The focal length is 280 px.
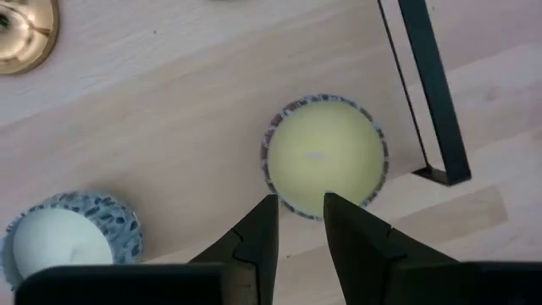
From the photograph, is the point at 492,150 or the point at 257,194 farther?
the point at 492,150

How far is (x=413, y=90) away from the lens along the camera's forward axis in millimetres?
150

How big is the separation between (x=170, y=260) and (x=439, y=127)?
16.9 centimetres

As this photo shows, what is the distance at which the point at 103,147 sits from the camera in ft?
0.524

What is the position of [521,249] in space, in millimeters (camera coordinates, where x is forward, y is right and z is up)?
(316, 289, -110)

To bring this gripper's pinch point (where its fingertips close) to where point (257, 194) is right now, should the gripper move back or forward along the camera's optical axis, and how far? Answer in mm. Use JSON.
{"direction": "forward", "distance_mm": 52}

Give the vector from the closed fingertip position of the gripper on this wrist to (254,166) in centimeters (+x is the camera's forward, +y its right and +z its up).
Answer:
(4.9, -2.1, 1.3)

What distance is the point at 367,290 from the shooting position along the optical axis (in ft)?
0.221

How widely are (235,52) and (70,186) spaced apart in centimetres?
12.7

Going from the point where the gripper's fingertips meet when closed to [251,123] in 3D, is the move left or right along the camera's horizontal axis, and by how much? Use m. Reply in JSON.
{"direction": "left", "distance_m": 0.022}

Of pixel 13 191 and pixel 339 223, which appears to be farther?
pixel 13 191

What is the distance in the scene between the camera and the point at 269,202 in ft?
0.314

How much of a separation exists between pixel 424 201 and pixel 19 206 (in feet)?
1.181

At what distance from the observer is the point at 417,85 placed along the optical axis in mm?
150

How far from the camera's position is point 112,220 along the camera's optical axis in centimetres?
13.7

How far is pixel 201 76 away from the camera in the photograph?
0.153 meters

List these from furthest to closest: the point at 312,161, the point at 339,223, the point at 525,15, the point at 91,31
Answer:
1. the point at 525,15
2. the point at 91,31
3. the point at 312,161
4. the point at 339,223

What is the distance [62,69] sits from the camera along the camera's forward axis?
0.507 ft

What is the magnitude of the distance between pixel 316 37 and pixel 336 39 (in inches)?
0.43

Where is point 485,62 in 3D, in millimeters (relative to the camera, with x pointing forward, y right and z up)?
(289, 226, 99)

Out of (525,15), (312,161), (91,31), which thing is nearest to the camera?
(312,161)

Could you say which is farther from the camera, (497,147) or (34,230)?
(497,147)

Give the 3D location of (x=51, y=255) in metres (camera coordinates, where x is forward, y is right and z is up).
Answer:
(0.138, -0.113, -0.051)

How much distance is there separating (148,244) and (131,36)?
12.1cm

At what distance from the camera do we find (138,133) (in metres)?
0.158

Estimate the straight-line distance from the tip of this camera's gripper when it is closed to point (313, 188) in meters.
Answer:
0.023

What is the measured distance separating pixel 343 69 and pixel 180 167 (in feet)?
0.352
